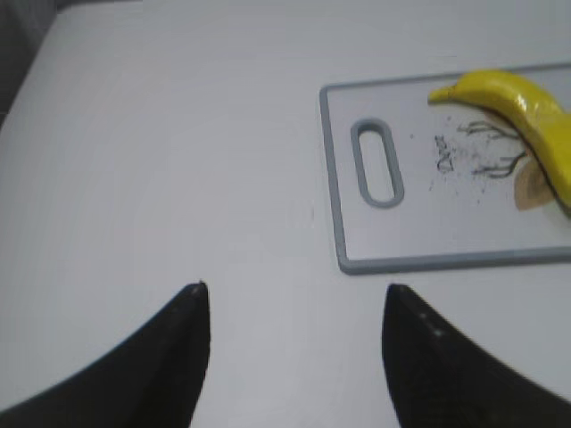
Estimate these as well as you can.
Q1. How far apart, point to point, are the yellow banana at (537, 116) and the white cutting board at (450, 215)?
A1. 12.7 cm

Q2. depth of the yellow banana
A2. 40.5 cm

